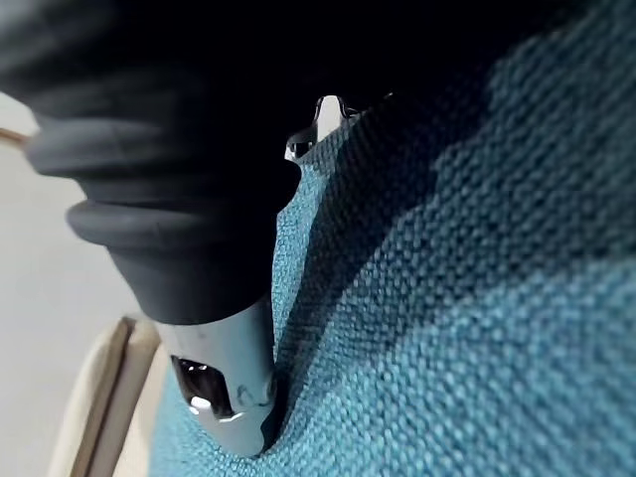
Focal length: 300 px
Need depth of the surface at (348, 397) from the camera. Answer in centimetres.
7.0 cm.
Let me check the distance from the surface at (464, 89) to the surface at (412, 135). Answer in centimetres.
1.3 cm.
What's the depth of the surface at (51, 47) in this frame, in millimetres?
37 mm.
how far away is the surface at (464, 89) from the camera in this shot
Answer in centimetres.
6.1 cm.
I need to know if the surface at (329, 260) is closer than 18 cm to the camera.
Yes.
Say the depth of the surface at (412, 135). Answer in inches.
2.7 in.
